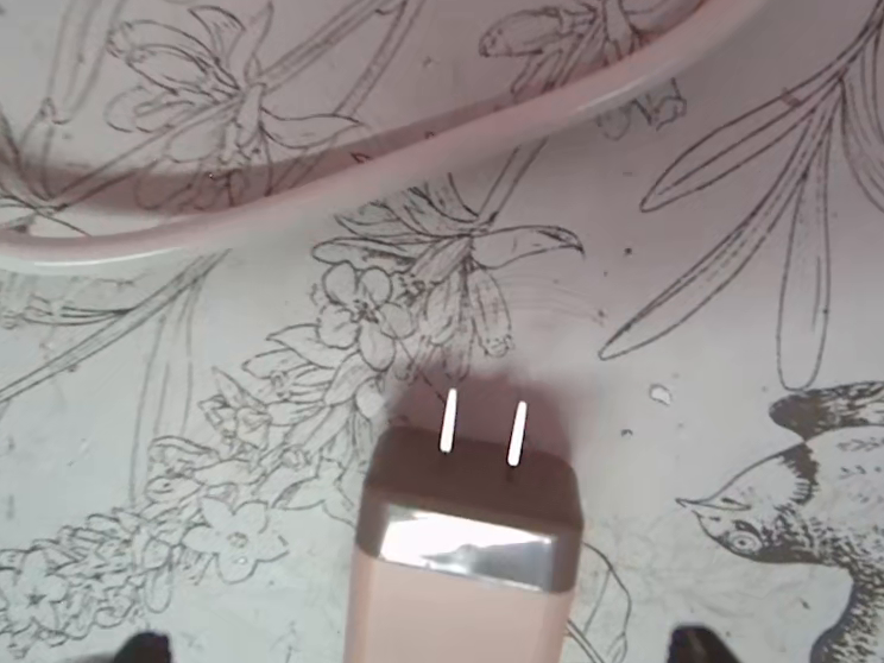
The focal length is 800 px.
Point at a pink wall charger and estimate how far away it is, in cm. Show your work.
Location: (462, 594)
Edge pixels: (353, 541), (578, 572)
Apparent size = sqrt((578 - 353)^2 + (572 - 541)^2) = 227 px
Actual size ≈ 4.1 cm
Distance from the camera = focal length * actual size / apparent size = 800 * 4.1 / 227 = 14.4 cm
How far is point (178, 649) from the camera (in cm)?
18.5
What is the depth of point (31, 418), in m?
0.180
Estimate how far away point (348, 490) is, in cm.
17.5
